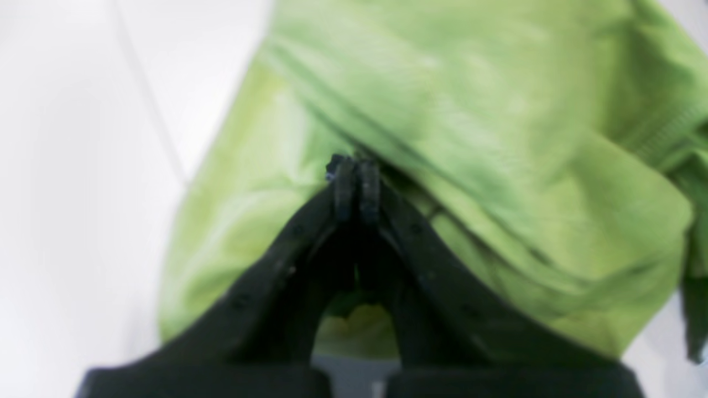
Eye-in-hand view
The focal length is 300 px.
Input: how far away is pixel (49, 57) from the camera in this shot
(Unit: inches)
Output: about 6.6 inches
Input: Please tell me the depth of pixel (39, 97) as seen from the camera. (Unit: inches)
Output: about 6.3 inches
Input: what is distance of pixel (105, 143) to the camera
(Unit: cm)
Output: about 15.1 centimetres
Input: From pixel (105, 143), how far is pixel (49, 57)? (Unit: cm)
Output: about 7.4 centimetres
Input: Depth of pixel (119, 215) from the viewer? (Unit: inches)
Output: about 5.5 inches
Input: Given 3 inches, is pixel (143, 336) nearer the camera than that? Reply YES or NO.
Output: NO
